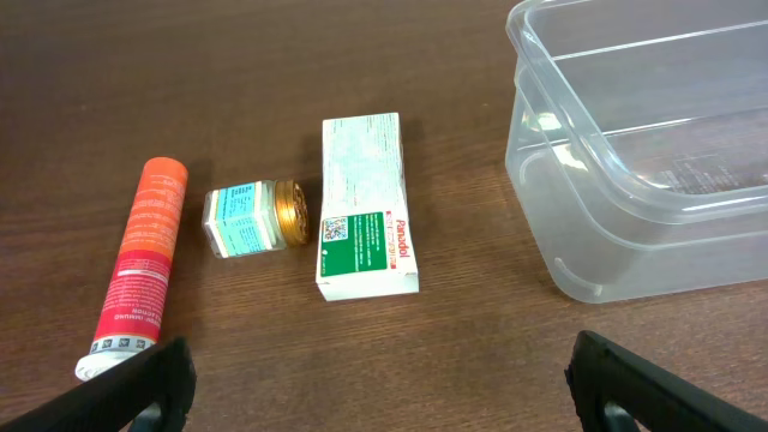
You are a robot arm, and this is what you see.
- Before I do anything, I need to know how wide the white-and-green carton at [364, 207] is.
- approximately 4.7 cm
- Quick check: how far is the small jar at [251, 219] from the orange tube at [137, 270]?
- approximately 6.7 cm
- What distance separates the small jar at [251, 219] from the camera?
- approximately 21.2 cm
